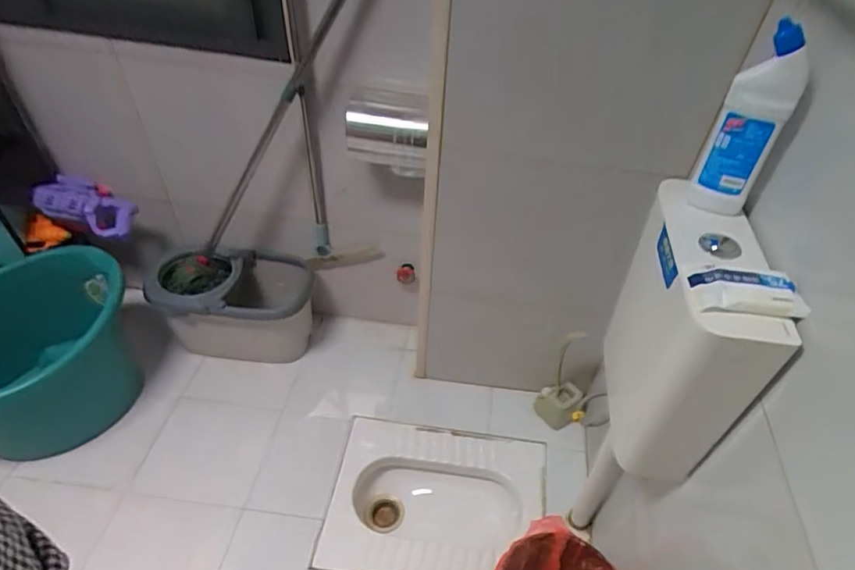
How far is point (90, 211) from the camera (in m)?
1.34
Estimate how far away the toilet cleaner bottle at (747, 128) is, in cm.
71.9
